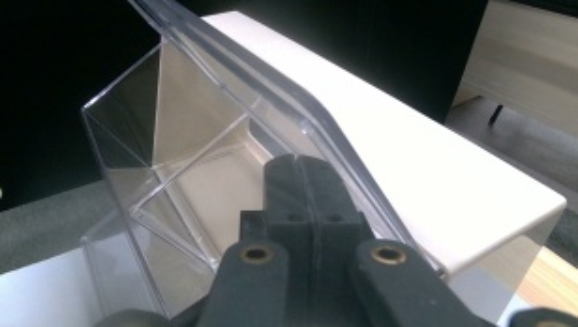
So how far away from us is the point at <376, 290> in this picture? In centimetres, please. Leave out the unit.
6.4
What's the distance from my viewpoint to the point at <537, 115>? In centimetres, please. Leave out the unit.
148.1
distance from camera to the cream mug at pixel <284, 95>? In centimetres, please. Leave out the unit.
no cream mug visible
